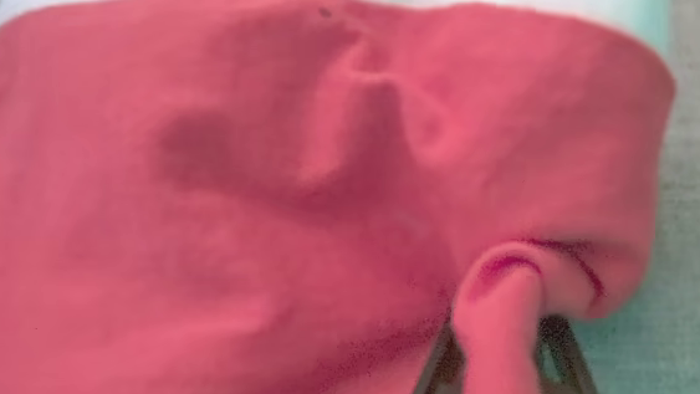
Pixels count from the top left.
Estimate the camera's range to the spot at pixel (412, 45).
(A) 2.2 inches
(B) 12.7 inches
(C) 7.1 inches
(D) 3.9 inches
(D) 3.9 inches
Please report the distance between the lens and the spot at pixel (318, 192).
(A) 3.8 inches
(B) 1.2 inches
(C) 2.1 inches
(A) 3.8 inches
What is the distance between the spot at pixel (430, 54) and the spot at pixel (541, 10), measured point to point?
0.7 inches
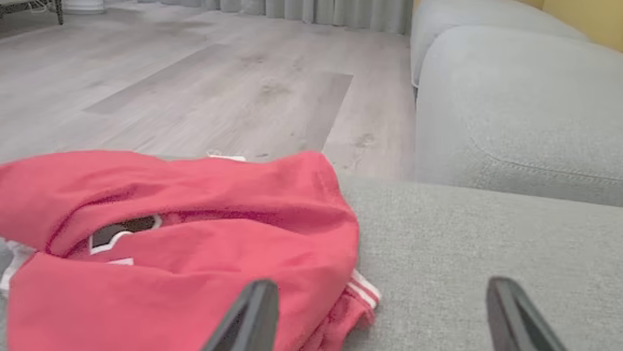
Estimate the camera's range to the spot at pixel (302, 68).
(A) 96.2 inches
(B) 194.7 inches
(A) 96.2 inches
Please report the distance between the lens and the spot at pixel (98, 201).
(A) 10.2 inches
(B) 6.3 inches
(A) 10.2 inches
What is the distance between the spot at pixel (302, 68) and the spot at pixel (244, 8), measured point to point?
(A) 59.4 inches
(B) 99.7 inches
(A) 59.4 inches
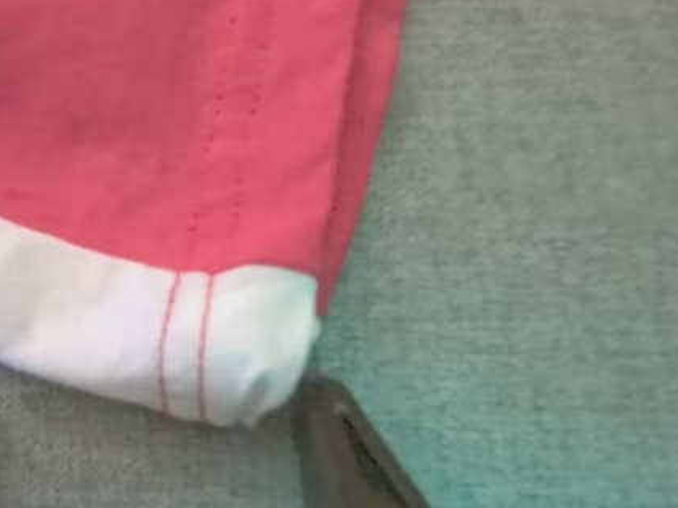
Estimate the camera's range to the spot at pixel (532, 403).
(A) 15.8 inches
(B) 4.2 inches
(C) 8.2 inches
(B) 4.2 inches
Please report the distance between the lens and the spot at pixel (481, 31).
(A) 9.4 inches
(B) 5.1 inches
(B) 5.1 inches
What is the distance between the spot at pixel (481, 31) and the spot at pixel (154, 90), measured point to point?
(A) 2.0 inches
(B) 3.5 inches
(C) 6.2 inches
(A) 2.0 inches
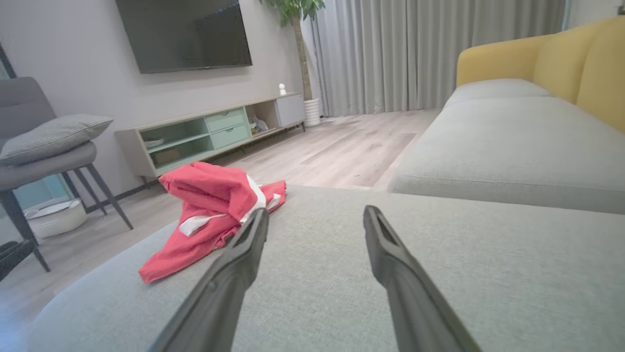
Estimate the camera's range to the spot at pixel (291, 35).
(A) 130.1 inches
(B) 80.0 inches
(A) 130.1 inches
Please report the distance between the lens and the spot at pixel (60, 16).
(A) 119.1 inches
(B) 56.4 inches
(B) 56.4 inches
What is the distance between the spot at pixel (60, 16) and the spot at pixel (549, 239), measured point to point?
(A) 369.5 inches
(B) 100.3 inches
(C) 709.2 inches
(D) 192.5 inches
(B) 100.3 inches
